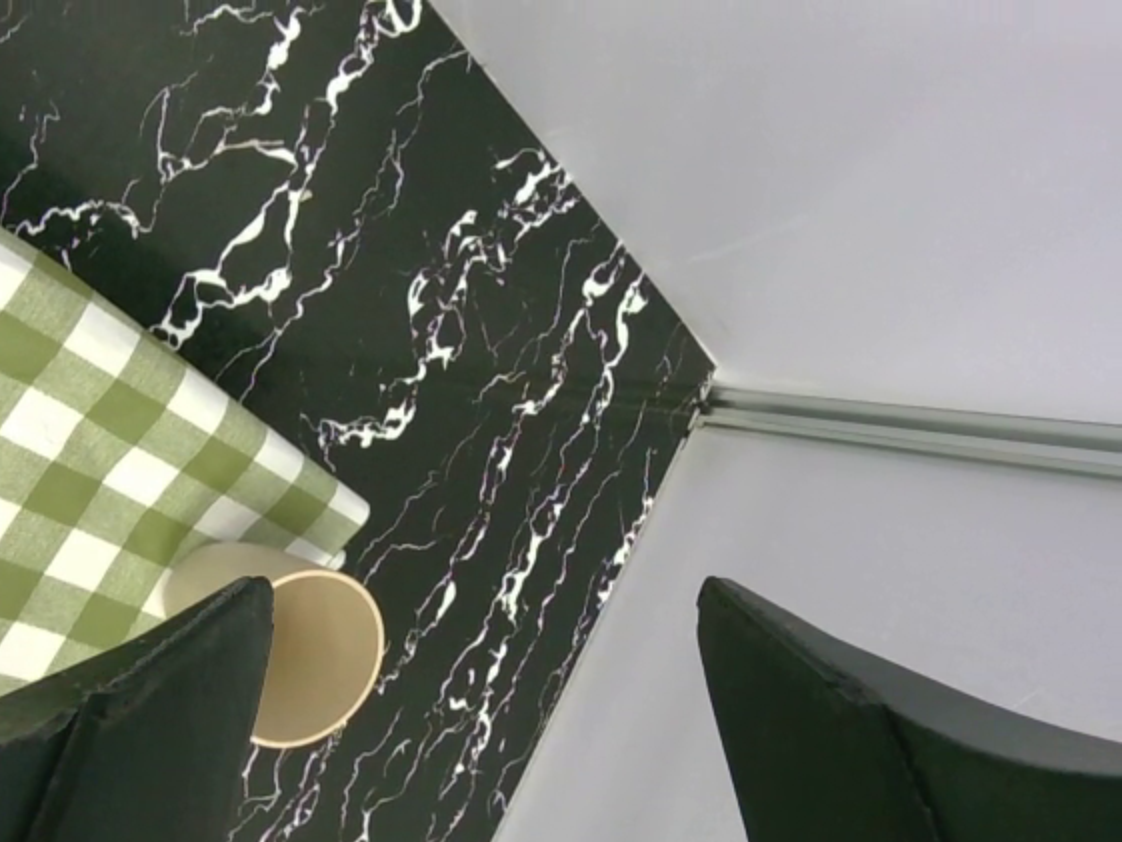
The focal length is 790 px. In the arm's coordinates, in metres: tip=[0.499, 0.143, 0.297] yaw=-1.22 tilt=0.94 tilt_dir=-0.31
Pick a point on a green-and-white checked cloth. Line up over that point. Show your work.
Green-and-white checked cloth: pixel (39, 459)
Spot straight below the gripper: (100, 451)
Error right in the image: about -0.025 m
Error up in the image: about -0.001 m
Image right, in the arm's axes = (cos(yaw), sin(yaw)) = (cos(-1.22), sin(-1.22)) = (0.344, -0.939)
Image up, in the arm's axes = (-sin(yaw), cos(yaw)) = (0.939, 0.344)
Move = error right * image right + error up * image up = -0.025 * (0.344, -0.939) + (-0.001) * (0.939, 0.344) = (-0.010, 0.023) m
New position = tip + move = (0.499, 0.143) + (-0.010, 0.023) = (0.489, 0.166) m
Length of the move = sqrt((-0.010)^2 + 0.023^2) = 0.025 m
Lined up before moving (within 0.02 m)? 0.025 >= 0.02, so no
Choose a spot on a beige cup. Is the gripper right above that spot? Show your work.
Beige cup: pixel (329, 629)
Spot straight below the gripper: (100, 451)
Error right in the image: about 0.077 m
Error up in the image: about -0.086 m
Image right, in the arm's axes = (cos(yaw), sin(yaw)) = (cos(-1.22), sin(-1.22)) = (0.344, -0.939)
Image up, in the arm's axes = (-sin(yaw), cos(yaw)) = (0.939, 0.344)
Move = error right * image right + error up * image up = 0.077 * (0.344, -0.939) + (-0.086) * (0.939, 0.344) = (-0.054, -0.102) m
New position = tip + move = (0.499, 0.143) + (-0.054, -0.102) = (0.445, 0.041) m
Length of the move = sqrt((-0.054)^2 + (-0.102)^2) = 0.115 m
Lined up (within 0.02 m)? 0.115 >= 0.02, so no
